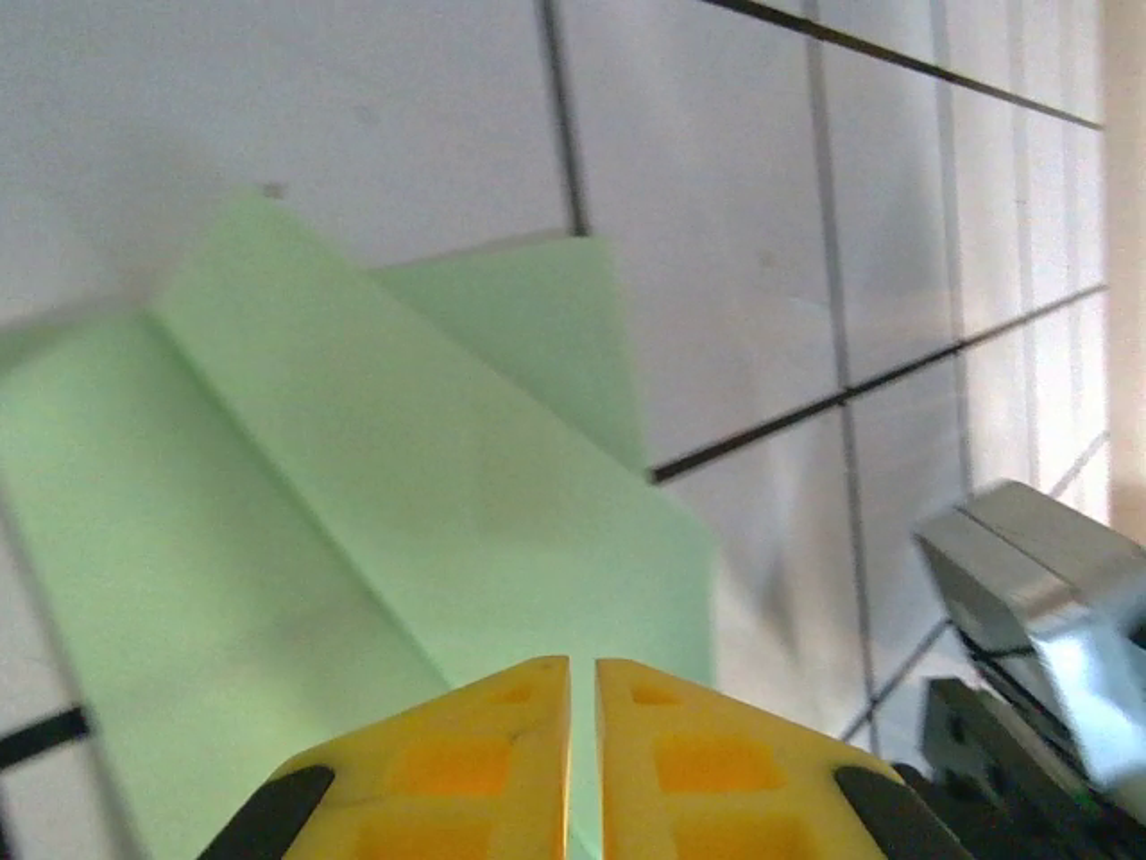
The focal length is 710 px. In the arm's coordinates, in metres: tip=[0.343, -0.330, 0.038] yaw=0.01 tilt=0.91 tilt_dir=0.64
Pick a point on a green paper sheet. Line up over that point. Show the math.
Green paper sheet: pixel (264, 461)
Going straight down, the gripper lands at: (458, 651)
Offset right in the image ≈ -0.031 m
Offset up in the image ≈ 0.030 m
Image right, in the arm's axes = (cos(yaw), sin(yaw)) = (cos(0.01), sin(0.01)) = (1.000, 0.010)
Image up, in the arm's axes = (-sin(yaw), cos(yaw)) = (-0.010, 1.000)
Move = offset right · image right + offset up · image up = -0.031 · (1.000, 0.010) + 0.030 · (-0.010, 1.000) = (-0.031, 0.030) m
Target = tip + move = (0.343, -0.330) + (-0.031, 0.030) = (0.312, -0.300) m
Distance to move = √((-0.031)² + 0.030²) = 0.043 m
Lined up already (within 0.02 m)? 0.043 ≥ 0.02, so no
